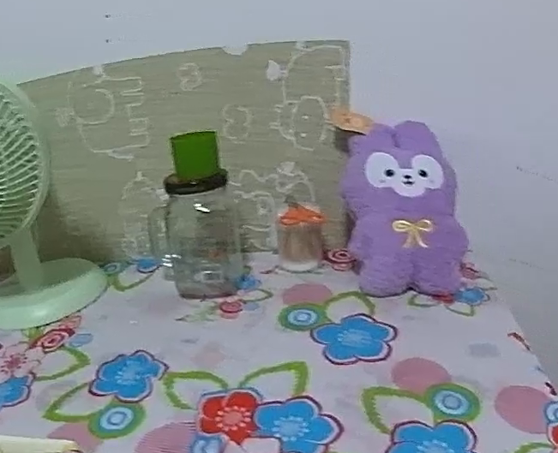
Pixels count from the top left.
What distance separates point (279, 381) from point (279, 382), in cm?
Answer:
0.1
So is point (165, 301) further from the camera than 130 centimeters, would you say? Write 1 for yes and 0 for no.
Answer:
0
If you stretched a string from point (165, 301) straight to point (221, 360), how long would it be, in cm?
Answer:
15.5
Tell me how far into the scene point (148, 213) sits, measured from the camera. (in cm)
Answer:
72.4
